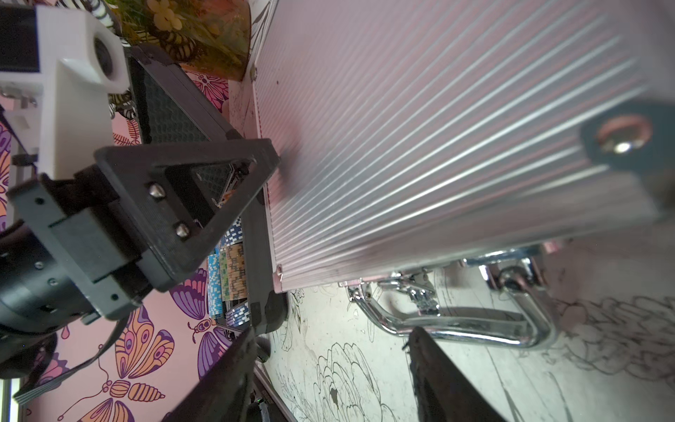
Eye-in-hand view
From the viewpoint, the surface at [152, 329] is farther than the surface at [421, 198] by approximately 485 mm.
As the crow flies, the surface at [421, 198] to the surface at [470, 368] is 104 mm.
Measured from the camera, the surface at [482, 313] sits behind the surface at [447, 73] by 45 mm.
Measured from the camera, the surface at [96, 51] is 127 mm away.
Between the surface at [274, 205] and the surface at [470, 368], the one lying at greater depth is the surface at [274, 205].
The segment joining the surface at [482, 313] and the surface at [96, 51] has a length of 241 mm.
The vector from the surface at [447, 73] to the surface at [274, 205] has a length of 147 mm.
